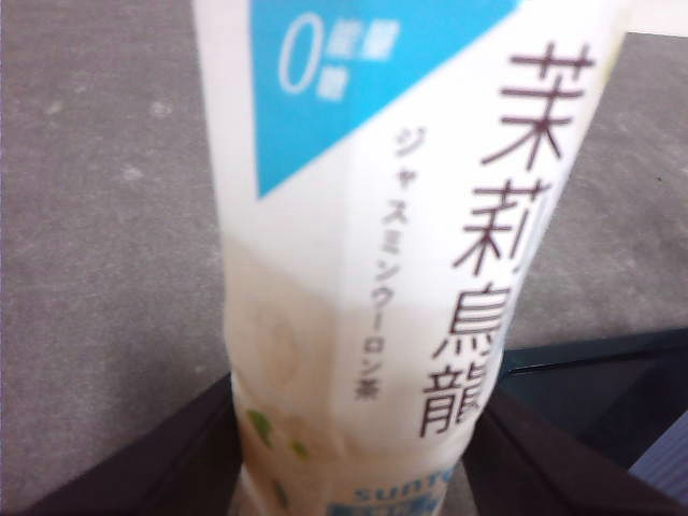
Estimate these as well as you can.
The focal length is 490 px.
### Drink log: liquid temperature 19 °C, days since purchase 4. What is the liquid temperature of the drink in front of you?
19 °C

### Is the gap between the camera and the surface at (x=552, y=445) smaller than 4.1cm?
Nope.

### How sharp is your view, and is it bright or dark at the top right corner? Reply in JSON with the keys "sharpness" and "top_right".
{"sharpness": "somewhat blurry", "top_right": "bright"}

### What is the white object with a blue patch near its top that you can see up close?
A bottled drink

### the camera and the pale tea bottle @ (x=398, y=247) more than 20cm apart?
Nope.

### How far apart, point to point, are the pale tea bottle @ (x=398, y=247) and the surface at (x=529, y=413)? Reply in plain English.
Close to 5.0cm.

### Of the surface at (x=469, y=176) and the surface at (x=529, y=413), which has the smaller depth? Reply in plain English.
It looks like the surface at (x=469, y=176) is nearer.

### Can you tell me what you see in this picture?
A bottle with a mostly white label bearing large dark vertical characters and a blue patch is close in front of me, over a grey-brown surface with a dark-edged object at the lower right.

